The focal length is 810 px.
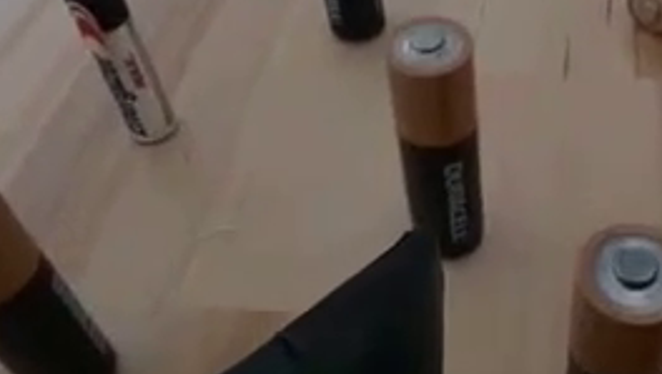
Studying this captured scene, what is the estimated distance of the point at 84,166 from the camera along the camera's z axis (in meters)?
0.189

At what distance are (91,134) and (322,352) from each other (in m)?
0.135

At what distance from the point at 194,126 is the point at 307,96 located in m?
0.026

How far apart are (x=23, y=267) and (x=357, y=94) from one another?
0.086 metres

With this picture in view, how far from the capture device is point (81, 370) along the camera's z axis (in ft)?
0.477

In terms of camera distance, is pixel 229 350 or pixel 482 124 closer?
pixel 229 350

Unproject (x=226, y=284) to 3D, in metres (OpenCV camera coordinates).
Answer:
(-0.019, 0.018, 0.162)

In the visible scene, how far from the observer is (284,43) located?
0.205 m

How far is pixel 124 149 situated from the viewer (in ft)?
0.626

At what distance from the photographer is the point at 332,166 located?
176 mm

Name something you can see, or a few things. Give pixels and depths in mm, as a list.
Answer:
- upright battery [623,347]: 92 mm

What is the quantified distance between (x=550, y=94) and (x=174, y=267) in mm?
87

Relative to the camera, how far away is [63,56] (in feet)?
0.709

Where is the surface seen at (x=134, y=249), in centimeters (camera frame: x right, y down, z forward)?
(-3.7, 1.2, 17.1)

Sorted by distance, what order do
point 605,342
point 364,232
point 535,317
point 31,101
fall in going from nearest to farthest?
point 605,342
point 535,317
point 364,232
point 31,101

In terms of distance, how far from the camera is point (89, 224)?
0.178 metres

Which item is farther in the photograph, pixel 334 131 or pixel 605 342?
pixel 334 131

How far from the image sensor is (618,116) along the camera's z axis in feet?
0.558
